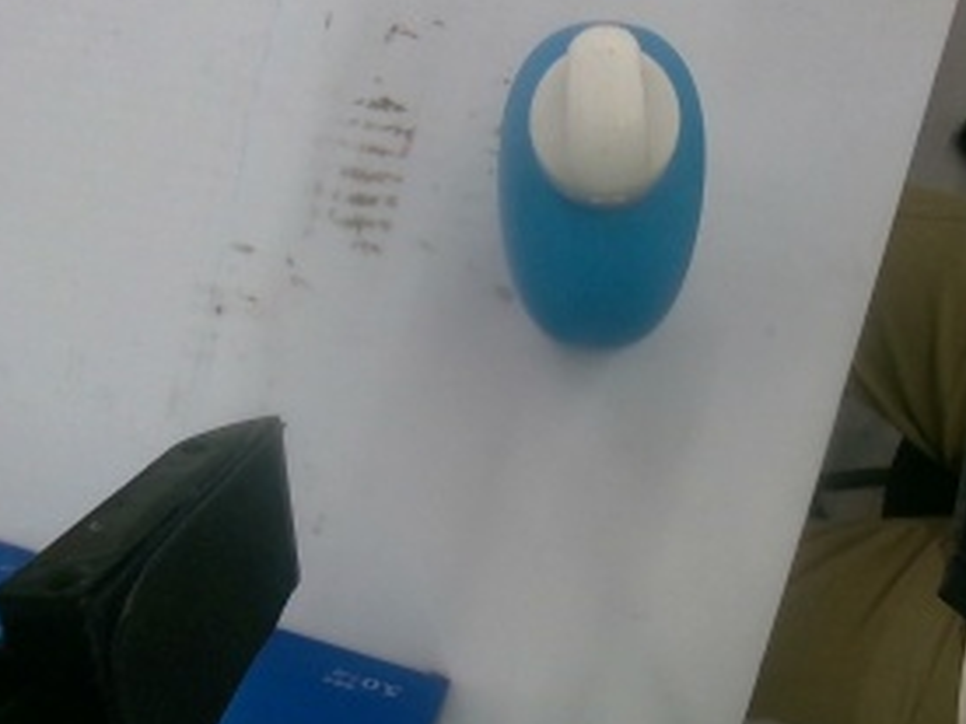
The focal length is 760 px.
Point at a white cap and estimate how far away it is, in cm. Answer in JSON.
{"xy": [607, 110], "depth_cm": 15.8}
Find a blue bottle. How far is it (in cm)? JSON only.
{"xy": [600, 162], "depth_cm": 16.3}
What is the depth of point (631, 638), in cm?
36.1
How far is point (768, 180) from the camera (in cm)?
34.6
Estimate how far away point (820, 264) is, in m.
0.347
